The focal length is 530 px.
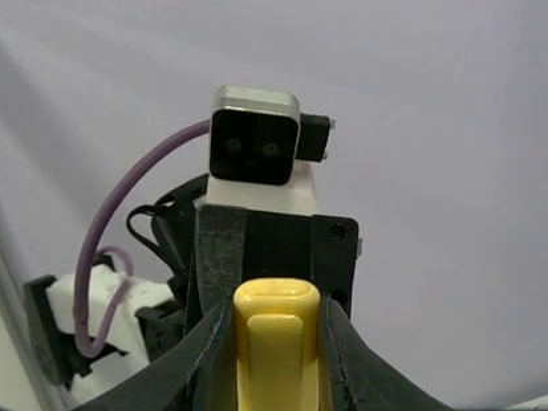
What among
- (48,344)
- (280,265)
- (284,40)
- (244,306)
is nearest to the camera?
(244,306)

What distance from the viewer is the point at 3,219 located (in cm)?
76.4

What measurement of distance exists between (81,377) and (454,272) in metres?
0.518

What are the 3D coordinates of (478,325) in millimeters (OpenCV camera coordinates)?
(307, 180, 762)

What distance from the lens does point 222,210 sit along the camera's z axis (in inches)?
9.18

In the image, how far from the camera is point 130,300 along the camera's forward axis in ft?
1.383

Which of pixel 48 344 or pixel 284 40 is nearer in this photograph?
pixel 48 344

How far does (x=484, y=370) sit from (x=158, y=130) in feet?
1.962

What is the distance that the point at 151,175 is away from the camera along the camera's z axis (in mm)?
739

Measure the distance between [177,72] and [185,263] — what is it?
1.535 ft

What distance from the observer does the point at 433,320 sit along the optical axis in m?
0.764

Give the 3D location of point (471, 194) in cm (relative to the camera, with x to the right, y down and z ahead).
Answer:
(28.2, -1.6, 74.0)

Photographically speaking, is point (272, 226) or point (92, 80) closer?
point (272, 226)

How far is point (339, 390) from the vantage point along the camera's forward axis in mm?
84

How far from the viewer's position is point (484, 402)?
0.774m

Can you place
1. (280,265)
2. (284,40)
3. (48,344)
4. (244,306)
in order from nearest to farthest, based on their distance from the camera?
(244,306), (280,265), (48,344), (284,40)

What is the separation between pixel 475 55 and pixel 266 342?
27.14 inches

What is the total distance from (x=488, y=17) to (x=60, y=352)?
0.669 metres

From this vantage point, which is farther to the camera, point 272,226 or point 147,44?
point 147,44

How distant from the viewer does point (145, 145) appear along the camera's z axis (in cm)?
74.5

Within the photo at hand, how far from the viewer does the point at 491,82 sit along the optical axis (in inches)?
28.39

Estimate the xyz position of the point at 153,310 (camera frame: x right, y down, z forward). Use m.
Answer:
(-0.089, 0.078, 0.388)

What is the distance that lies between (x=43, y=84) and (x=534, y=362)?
2.683 feet
